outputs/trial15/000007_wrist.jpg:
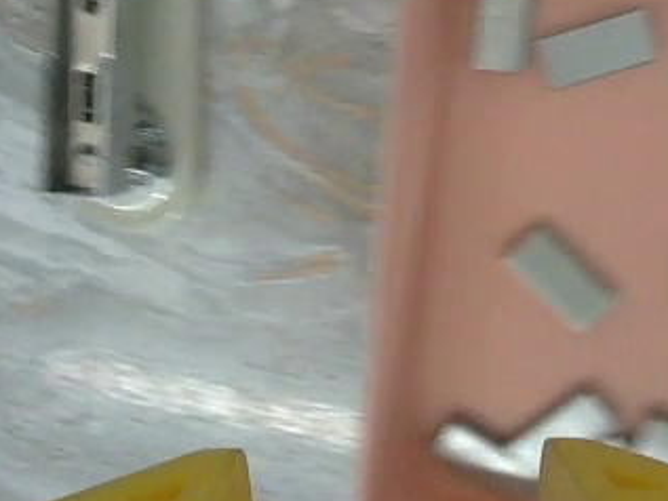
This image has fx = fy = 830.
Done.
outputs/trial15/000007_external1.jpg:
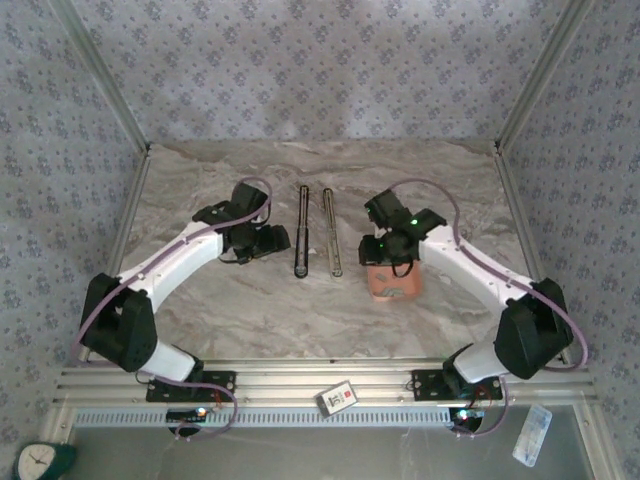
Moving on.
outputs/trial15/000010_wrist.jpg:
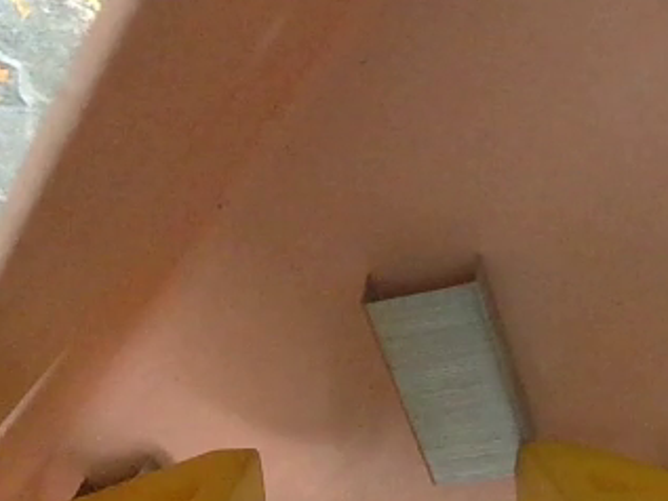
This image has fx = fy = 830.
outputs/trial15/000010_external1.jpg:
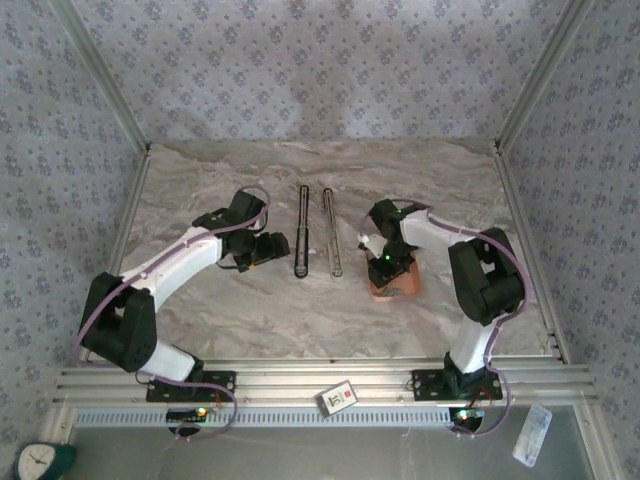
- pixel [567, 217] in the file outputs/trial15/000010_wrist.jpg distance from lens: 8.0 cm
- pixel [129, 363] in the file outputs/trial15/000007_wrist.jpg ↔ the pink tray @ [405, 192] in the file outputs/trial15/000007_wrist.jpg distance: 9.8 cm
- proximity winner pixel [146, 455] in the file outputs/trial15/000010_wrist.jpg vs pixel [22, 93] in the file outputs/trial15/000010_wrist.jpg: pixel [22, 93] in the file outputs/trial15/000010_wrist.jpg
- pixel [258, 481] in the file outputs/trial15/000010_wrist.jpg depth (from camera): 9.1 cm
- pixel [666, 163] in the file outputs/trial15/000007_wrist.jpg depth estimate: 19.2 cm
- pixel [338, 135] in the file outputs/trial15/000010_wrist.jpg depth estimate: 8.4 cm
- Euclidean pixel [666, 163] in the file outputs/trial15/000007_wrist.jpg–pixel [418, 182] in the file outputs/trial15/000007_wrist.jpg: 6.0 cm
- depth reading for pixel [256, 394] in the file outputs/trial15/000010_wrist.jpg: 10.3 cm
